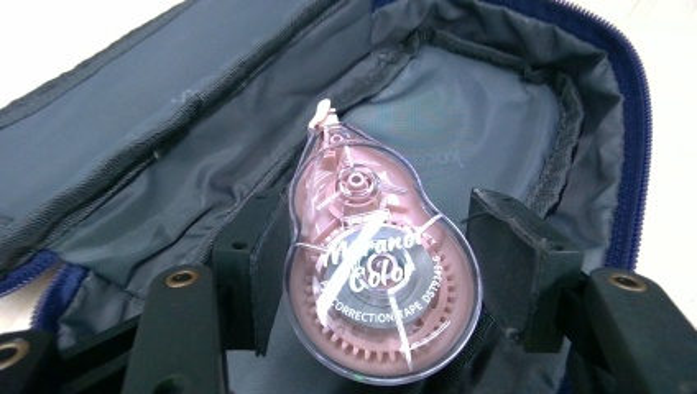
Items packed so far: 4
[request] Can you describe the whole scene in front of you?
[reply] A clear and pink correction tape dispenser sits between my two black gripper jaws. Below it is an open fabric case with a dark grey lining and a navy blue zipper edge. A pale surface shows around the case.
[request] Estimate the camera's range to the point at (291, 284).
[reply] ~8.5 cm
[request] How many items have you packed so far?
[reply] 4 items
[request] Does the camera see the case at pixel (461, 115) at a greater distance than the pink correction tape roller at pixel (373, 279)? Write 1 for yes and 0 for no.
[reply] 1
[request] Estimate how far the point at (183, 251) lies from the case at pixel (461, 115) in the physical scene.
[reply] ~13.1 cm
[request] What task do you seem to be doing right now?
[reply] I seem to be picking up a correction tape dispenser from an open case or placing it inside.
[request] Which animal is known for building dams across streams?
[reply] Beavers are known for building dams across streams.
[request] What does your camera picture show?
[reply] It shows a pink correction tape dispenser between black gripper jaws, over an open zippered case with a grey lining.
